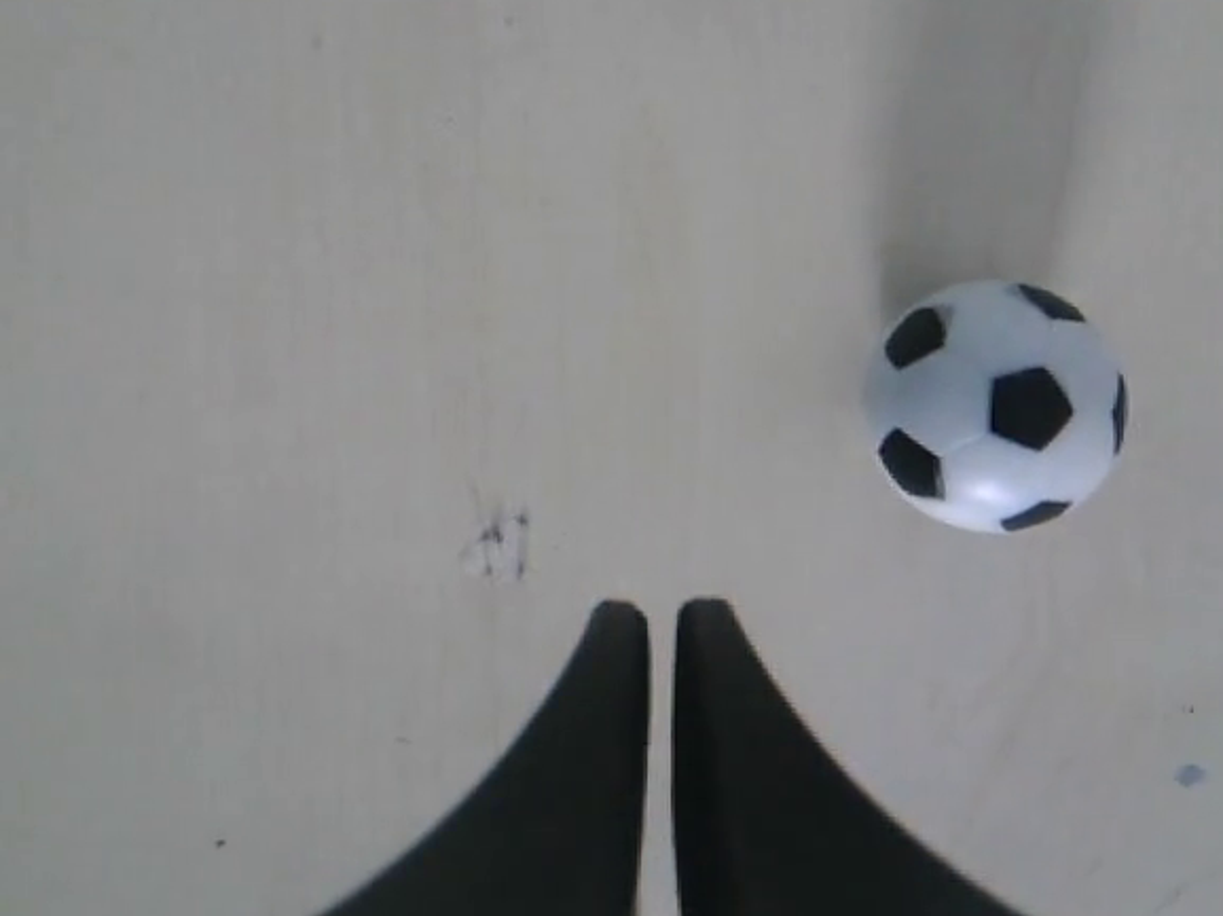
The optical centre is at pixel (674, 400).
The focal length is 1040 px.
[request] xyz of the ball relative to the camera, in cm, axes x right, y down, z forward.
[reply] (4.1, 0.1, 13.3)
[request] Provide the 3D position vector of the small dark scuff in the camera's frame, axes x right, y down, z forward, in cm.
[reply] (-2.8, 2.3, 16.9)
